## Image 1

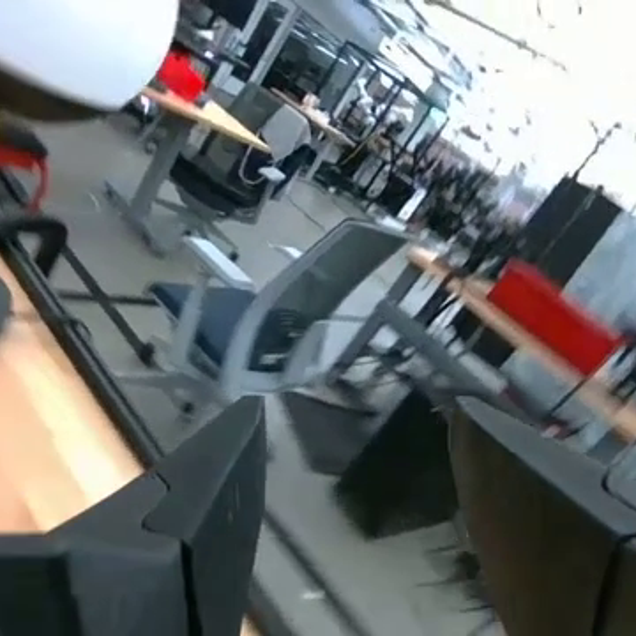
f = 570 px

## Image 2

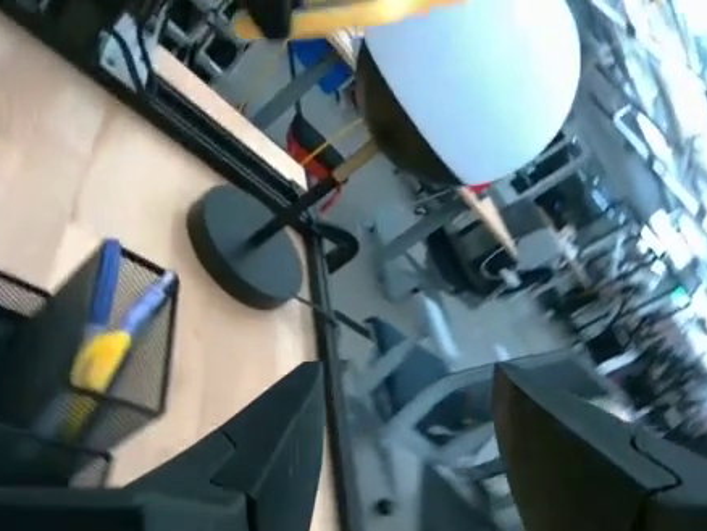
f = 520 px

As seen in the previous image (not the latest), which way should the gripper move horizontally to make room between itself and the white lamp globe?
right

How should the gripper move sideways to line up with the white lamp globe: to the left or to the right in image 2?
right

